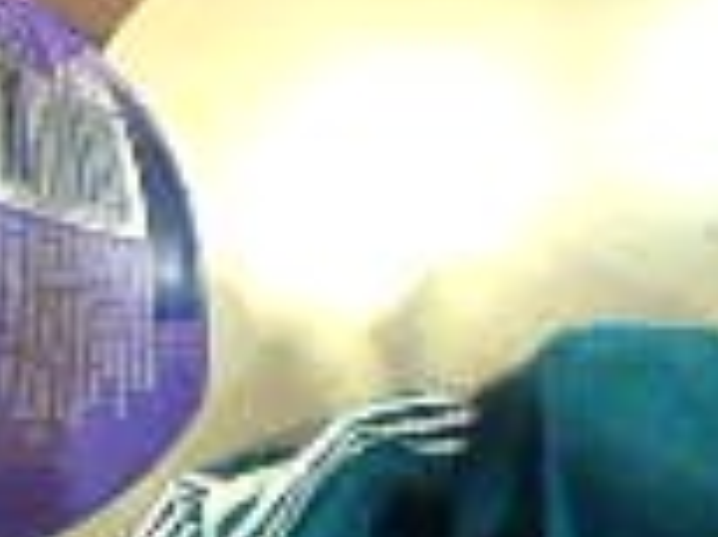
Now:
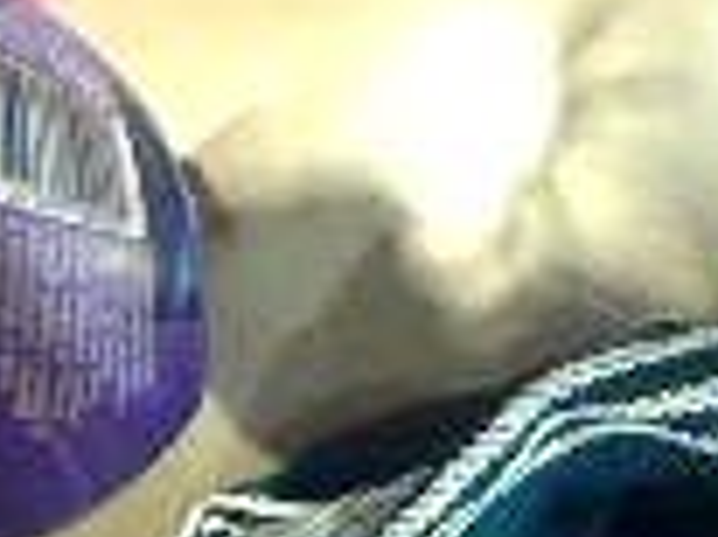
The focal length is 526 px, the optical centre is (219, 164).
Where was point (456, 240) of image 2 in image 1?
[328, 332]
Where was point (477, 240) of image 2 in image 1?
[340, 333]
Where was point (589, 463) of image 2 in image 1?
[375, 455]
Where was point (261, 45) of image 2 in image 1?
[218, 197]
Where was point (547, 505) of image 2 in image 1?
[361, 474]
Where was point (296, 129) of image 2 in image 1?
[238, 256]
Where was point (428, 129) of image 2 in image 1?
[317, 265]
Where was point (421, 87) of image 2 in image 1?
[316, 238]
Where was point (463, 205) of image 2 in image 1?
[334, 312]
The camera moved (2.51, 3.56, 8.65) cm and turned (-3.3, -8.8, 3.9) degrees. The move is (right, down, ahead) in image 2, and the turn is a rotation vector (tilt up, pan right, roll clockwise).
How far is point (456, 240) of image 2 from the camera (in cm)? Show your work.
Same point in image 1: (328, 332)
Lens distortion: too large to triangulate
Depth by eye: about 11.9 cm
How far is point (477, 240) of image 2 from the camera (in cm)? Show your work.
Same point in image 1: (340, 333)
Lens distortion: too large to triangulate
Depth by eye: about 11.7 cm
